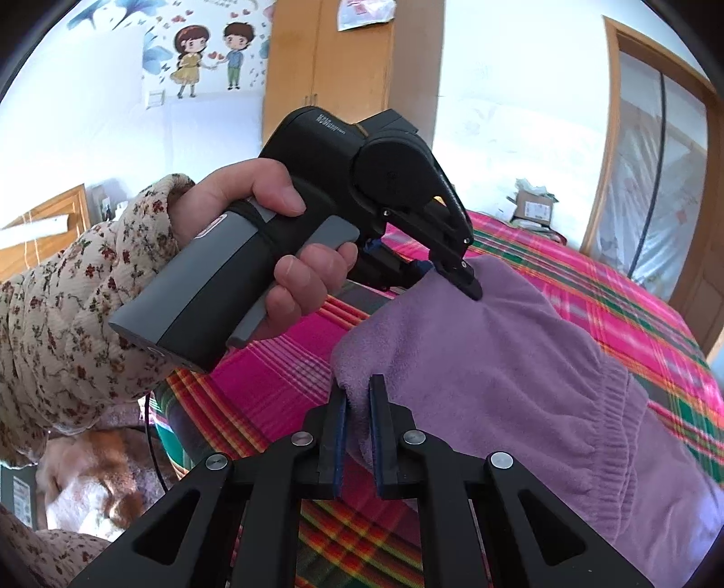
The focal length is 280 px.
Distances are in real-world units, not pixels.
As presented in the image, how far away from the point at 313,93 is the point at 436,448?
1.441 metres

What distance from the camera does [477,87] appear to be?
1029 mm

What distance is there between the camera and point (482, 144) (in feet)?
3.893

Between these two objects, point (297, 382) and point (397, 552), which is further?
point (297, 382)

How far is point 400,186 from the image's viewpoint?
0.404 feet

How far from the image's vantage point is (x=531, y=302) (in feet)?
0.630

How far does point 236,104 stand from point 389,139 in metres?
1.607

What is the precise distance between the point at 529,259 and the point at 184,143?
153.0 centimetres

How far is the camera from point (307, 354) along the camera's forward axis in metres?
0.214

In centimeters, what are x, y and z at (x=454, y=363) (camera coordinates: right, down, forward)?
(5.3, 3.0, 15.2)

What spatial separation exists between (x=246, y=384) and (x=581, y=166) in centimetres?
157.6

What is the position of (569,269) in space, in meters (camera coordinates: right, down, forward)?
(0.390, -0.081, 0.420)

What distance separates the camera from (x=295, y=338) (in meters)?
0.228

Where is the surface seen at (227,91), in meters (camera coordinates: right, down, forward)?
(-0.713, -1.175, 1.013)

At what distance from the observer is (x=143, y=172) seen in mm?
920

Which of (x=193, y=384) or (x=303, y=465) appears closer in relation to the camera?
(x=303, y=465)

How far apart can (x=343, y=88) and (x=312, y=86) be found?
193 millimetres

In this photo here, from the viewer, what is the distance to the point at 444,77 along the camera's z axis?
3.570ft

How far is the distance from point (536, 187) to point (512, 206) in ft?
0.549

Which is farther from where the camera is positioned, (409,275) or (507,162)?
(507,162)

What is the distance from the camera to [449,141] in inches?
50.50

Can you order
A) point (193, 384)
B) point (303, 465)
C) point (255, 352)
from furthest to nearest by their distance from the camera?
point (255, 352)
point (193, 384)
point (303, 465)

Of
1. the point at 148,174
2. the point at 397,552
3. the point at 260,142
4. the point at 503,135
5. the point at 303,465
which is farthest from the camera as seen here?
the point at 260,142
